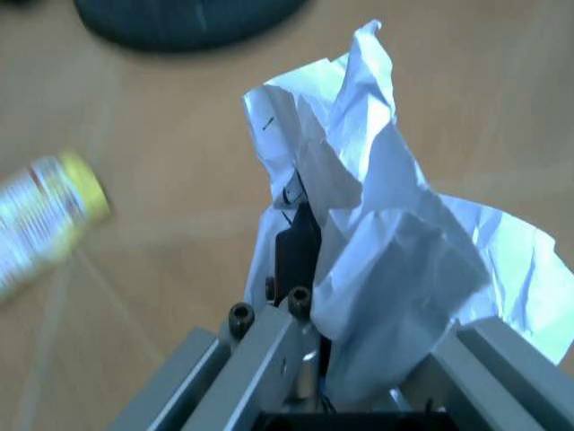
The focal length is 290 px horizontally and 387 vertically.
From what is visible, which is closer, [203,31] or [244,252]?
[244,252]

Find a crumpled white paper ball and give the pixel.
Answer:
[386, 243]

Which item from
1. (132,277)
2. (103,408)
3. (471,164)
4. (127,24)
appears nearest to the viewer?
(103,408)

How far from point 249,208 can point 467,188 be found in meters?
0.239

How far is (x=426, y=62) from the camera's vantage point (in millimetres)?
408

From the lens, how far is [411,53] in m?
0.418

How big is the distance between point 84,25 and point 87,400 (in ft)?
1.406

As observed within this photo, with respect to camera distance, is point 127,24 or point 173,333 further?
point 127,24

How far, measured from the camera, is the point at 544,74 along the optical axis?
398mm

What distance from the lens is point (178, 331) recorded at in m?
0.250

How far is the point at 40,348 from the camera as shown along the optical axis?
0.243 m

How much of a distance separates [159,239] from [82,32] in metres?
0.333

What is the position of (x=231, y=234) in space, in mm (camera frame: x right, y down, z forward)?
(-54, 13, 291)

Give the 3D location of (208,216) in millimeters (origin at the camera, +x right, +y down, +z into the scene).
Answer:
(-80, 0, 299)

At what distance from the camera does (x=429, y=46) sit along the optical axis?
0.425 m

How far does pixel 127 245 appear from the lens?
285 mm

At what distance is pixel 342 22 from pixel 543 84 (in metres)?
0.285

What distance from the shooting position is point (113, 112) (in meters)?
0.365
